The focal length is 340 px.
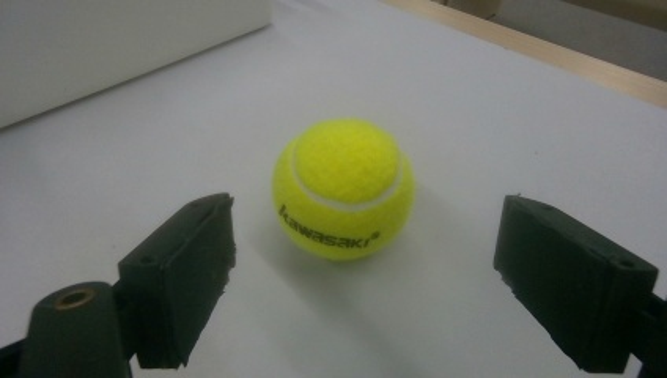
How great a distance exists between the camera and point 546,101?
273mm

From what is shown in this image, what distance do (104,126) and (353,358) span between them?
0.230 meters

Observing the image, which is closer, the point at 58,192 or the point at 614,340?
the point at 614,340

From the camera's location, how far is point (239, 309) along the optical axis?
161 mm

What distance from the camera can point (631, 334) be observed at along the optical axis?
66mm

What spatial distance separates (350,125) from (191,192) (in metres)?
0.115

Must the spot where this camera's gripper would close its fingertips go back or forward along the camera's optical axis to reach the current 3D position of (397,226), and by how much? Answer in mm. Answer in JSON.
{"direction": "forward", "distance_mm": 36}

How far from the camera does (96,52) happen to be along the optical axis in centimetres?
24.7

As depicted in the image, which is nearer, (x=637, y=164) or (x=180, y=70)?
(x=637, y=164)

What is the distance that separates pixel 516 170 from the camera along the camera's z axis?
0.729ft

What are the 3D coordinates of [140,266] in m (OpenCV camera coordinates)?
(-0.034, 0.014, 0.061)

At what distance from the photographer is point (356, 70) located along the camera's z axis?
29.8cm

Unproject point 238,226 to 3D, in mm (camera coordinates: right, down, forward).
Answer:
(-53, 21, 192)

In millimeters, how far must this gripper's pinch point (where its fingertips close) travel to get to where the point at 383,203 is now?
28

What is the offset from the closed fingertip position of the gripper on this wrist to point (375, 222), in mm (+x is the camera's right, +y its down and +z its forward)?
(8, 7, 27)

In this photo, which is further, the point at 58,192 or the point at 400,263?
the point at 58,192

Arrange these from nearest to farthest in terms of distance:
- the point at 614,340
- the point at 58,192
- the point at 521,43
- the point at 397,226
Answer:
the point at 614,340, the point at 397,226, the point at 58,192, the point at 521,43

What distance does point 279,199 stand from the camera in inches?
5.84

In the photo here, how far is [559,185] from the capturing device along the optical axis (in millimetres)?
215

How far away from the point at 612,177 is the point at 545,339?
0.131m

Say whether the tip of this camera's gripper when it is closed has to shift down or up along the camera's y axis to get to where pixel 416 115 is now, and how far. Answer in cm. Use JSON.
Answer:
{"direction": "up", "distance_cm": 6.1}

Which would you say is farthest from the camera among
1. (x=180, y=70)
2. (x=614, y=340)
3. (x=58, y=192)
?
(x=180, y=70)

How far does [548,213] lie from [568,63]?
0.343 meters

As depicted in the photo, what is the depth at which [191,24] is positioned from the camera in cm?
28.5

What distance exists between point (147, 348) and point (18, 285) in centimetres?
15.8

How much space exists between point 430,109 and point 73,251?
0.247 metres

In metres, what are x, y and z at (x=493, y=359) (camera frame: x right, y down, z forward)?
(0.070, 0.075, 0.149)
